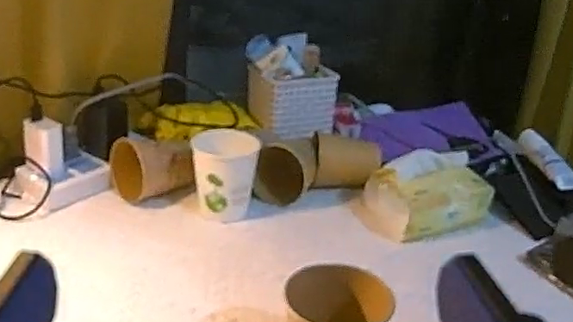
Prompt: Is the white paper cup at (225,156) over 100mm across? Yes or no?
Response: no

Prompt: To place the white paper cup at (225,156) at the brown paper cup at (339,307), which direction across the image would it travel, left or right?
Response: right

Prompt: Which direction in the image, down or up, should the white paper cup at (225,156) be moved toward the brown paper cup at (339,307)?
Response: down

